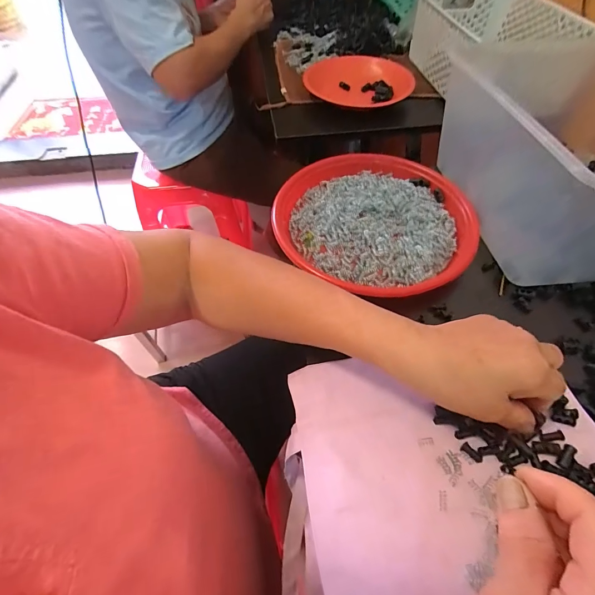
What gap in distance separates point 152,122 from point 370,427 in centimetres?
83.6

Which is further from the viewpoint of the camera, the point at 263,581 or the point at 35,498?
the point at 263,581

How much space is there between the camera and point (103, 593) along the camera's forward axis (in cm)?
16.9

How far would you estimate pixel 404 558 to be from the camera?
0.232 metres

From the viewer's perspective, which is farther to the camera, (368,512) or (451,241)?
(451,241)

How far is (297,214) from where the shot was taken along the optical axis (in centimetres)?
42.9

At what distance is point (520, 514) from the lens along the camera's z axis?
0.180 m

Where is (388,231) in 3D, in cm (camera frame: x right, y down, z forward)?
(11.1, -8.1, 41.0)

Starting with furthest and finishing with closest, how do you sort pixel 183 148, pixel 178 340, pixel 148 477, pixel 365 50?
pixel 178 340, pixel 183 148, pixel 365 50, pixel 148 477

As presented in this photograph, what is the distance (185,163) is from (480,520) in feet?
2.948

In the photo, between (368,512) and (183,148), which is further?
(183,148)

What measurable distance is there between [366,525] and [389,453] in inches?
2.15

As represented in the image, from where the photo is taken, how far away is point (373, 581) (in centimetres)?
22.6

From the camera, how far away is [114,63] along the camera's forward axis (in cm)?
68.1

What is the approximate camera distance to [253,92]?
0.869 meters

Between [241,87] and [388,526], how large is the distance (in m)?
0.960

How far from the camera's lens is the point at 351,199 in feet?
1.423

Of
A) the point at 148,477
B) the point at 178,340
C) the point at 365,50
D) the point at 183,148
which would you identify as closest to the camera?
the point at 148,477

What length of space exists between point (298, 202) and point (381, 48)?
49.8 cm

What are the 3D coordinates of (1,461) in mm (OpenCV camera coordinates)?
(-132, 73, 150)

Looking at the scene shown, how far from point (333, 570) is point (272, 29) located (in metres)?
0.954

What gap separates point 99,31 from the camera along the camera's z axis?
63.8cm

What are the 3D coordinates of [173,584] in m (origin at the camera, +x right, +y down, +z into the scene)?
(-0.072, 0.167, 0.196)
